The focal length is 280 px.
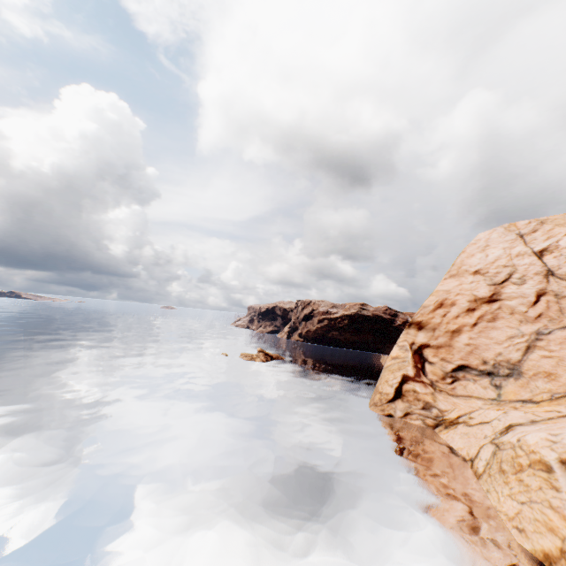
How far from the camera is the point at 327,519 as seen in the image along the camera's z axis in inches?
580

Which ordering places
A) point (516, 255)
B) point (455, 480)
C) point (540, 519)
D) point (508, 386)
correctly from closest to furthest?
1. point (540, 519)
2. point (455, 480)
3. point (508, 386)
4. point (516, 255)

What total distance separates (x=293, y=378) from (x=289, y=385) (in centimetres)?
389

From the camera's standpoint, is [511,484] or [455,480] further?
[455,480]

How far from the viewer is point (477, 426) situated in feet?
84.1

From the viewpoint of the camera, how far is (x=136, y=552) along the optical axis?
1173 cm

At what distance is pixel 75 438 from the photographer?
20203 millimetres

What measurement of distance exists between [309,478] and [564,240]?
43.0 metres

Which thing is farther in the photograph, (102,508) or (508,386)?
(508,386)

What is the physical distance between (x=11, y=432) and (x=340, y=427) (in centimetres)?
2606

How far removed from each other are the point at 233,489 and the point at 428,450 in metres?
17.2

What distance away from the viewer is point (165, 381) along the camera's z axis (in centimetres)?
3625

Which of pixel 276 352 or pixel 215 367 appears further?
pixel 276 352

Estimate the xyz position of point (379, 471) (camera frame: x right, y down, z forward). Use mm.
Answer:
(6796, 13250, 19859)

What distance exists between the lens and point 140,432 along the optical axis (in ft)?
72.2

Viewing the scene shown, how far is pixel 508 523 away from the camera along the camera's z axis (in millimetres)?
15523

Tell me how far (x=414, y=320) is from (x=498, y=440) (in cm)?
2319

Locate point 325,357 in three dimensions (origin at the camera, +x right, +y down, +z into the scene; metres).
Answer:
(10.62, 18.50, 70.06)

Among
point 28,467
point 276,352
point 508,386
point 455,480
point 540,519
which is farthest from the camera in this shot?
point 276,352

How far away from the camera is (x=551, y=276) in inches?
1389

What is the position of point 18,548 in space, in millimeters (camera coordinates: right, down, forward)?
(-10602, 10638, 11328)

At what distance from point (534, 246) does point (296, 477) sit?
1694 inches

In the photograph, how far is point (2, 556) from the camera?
10.9 meters
